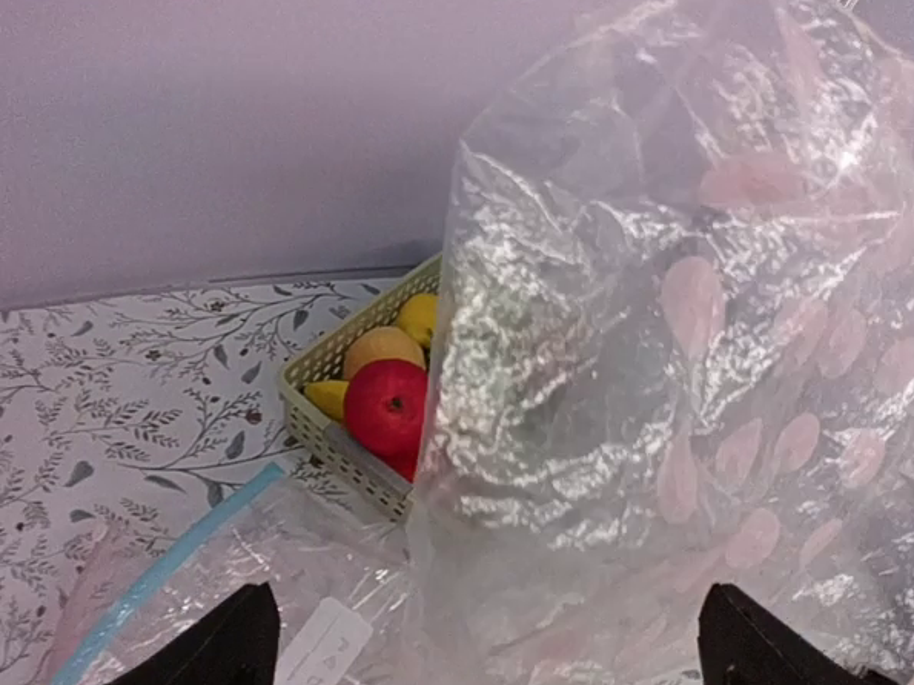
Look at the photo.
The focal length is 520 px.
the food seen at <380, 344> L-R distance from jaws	Left: 97 millimeters.
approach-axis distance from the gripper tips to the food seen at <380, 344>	358 millimeters.
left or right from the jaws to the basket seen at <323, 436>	Left.
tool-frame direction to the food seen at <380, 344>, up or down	Down.
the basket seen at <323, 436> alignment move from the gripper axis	Left: 136 millimeters, down: 153 millimeters.
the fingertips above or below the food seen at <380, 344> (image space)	Below.
